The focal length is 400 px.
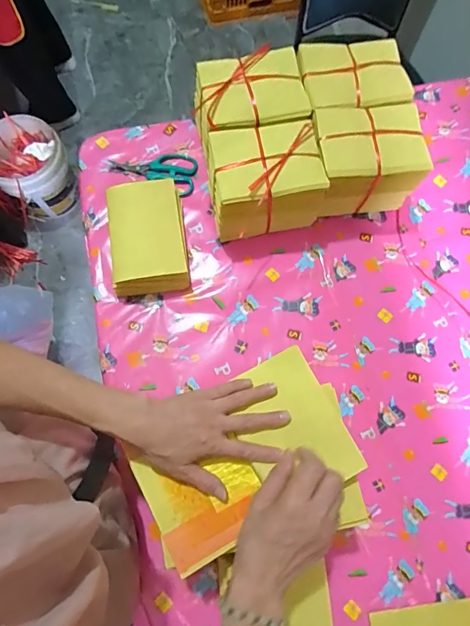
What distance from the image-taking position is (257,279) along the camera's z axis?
0.662 m

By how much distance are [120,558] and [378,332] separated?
480 millimetres

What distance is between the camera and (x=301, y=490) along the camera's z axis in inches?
14.19

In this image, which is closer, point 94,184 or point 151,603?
point 151,603

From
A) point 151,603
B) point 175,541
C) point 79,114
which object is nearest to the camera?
point 175,541

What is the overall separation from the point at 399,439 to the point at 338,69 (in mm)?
576

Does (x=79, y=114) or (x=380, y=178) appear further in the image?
(x=79, y=114)

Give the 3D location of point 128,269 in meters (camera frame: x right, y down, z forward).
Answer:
(-0.161, -0.066, 0.597)

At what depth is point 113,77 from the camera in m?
1.614

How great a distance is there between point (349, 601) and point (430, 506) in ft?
0.572

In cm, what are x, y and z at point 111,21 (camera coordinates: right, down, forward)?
(-52.3, -124.0, 168.2)

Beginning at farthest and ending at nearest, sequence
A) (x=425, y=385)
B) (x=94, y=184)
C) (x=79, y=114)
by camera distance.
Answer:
(x=79, y=114), (x=94, y=184), (x=425, y=385)

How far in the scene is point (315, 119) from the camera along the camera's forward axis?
59.3cm

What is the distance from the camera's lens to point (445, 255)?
683 mm

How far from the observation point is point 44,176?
1.246m

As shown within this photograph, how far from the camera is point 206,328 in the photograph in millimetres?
644

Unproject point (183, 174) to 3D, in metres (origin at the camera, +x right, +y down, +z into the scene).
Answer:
(-0.091, -0.246, 0.700)

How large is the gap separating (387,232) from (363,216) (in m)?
0.050

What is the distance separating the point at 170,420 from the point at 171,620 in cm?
32.2

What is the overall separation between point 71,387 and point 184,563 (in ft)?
0.730

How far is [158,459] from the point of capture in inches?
16.46

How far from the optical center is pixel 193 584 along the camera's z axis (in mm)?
540

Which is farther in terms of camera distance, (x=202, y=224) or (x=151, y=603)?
(x=202, y=224)
